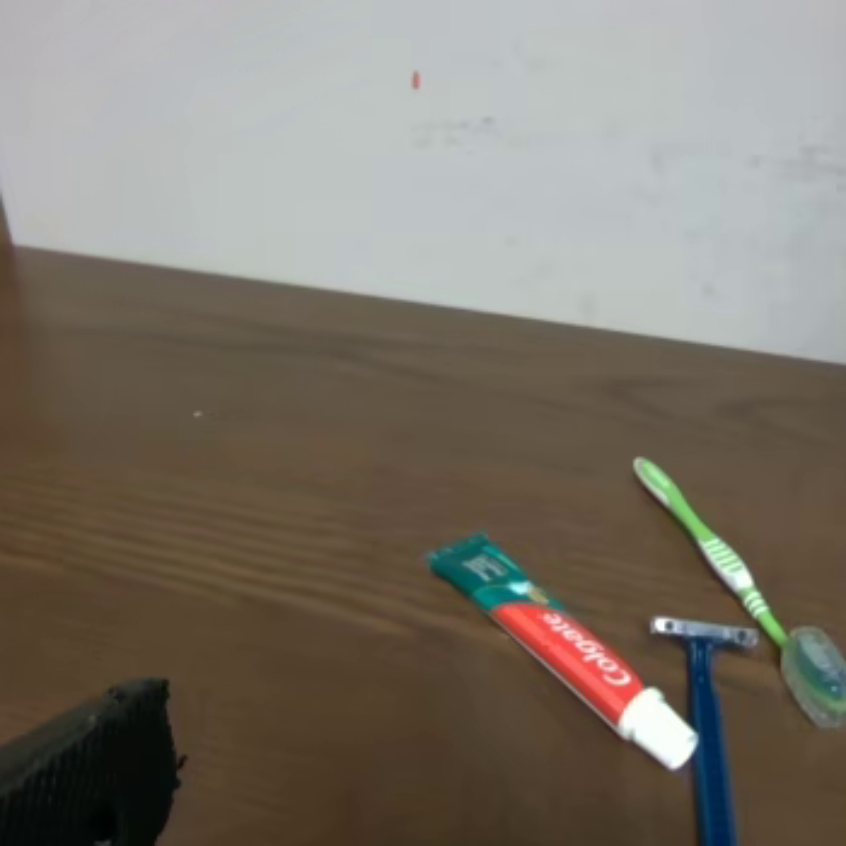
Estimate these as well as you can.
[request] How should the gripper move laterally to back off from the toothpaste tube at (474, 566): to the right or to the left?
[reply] right
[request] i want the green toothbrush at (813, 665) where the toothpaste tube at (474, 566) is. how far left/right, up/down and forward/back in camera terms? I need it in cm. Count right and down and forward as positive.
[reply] (-13.8, -3.3, 4.0)
